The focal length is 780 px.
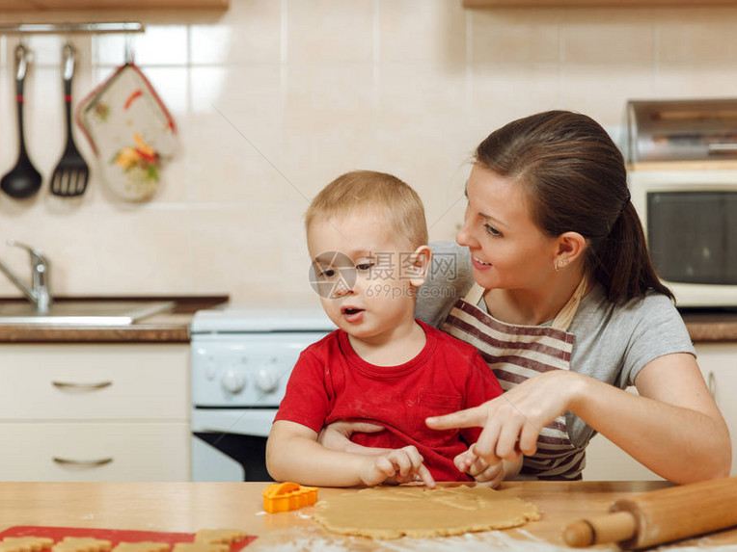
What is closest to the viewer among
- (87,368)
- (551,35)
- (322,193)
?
(322,193)

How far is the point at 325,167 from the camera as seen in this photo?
1.96 metres

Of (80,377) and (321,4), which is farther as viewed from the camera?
(321,4)

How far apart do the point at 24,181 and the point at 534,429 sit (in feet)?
6.24

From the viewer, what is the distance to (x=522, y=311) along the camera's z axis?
1.09m

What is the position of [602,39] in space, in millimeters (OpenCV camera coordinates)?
(654, -663, 2174)

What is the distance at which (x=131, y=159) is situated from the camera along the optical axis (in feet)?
7.19

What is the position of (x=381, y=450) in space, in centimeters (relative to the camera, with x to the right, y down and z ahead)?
(1, 20, 89)

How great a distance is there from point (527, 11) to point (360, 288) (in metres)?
1.56

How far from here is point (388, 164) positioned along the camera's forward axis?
6.92ft

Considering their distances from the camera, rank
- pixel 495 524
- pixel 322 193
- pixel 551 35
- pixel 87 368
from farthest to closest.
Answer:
1. pixel 551 35
2. pixel 87 368
3. pixel 322 193
4. pixel 495 524

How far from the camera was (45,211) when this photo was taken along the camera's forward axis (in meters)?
2.26

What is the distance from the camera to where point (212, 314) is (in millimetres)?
1772

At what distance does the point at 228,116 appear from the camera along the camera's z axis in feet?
7.47

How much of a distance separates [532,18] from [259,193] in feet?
2.98

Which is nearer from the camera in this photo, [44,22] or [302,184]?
[302,184]

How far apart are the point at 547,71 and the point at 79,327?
1400 mm

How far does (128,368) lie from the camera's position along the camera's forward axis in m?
1.76

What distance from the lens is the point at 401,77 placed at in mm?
2202

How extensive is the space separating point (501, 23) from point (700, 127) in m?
0.64

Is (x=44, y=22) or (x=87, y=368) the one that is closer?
(x=87, y=368)

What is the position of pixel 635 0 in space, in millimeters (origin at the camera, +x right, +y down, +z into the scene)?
(723, -748, 2108)

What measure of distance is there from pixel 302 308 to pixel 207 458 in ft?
1.34
